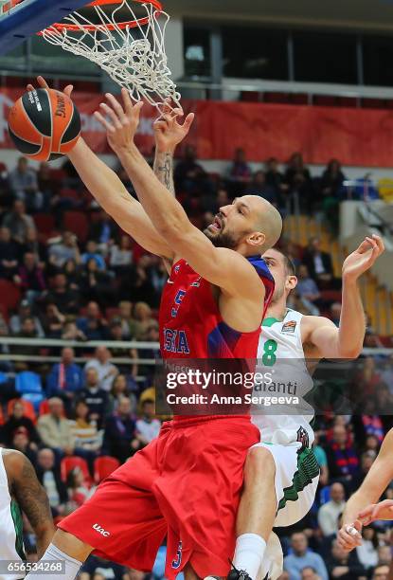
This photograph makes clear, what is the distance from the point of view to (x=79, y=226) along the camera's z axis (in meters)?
30.2

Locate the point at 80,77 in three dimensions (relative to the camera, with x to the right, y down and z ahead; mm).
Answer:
(-2051, -3774, 33890)

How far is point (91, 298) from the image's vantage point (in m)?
27.2

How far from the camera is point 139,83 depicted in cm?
1045

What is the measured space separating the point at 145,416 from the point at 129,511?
13193 mm

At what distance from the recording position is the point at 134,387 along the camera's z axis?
24132 mm

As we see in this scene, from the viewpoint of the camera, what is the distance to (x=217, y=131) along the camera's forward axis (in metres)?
34.7

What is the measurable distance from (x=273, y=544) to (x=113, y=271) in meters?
18.3

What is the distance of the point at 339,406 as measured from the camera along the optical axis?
2515 centimetres

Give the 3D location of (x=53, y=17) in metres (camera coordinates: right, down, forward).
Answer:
(-0.75, -1.43, 10.01)

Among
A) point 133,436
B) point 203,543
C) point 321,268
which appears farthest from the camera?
point 321,268

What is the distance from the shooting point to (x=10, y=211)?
29.2m

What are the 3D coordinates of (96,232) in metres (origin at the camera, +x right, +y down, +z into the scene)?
(-1.56, -0.89, 29.63)

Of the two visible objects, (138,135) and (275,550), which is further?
(138,135)

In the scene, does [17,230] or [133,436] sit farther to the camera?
[17,230]

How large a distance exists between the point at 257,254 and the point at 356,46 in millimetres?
29452

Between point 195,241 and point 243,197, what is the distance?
3.31ft

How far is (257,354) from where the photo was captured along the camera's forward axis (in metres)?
10.5

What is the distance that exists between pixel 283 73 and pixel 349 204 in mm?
4890

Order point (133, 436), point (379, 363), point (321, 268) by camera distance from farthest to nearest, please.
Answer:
point (321, 268), point (379, 363), point (133, 436)

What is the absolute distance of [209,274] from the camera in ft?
29.8

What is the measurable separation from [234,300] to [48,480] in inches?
442
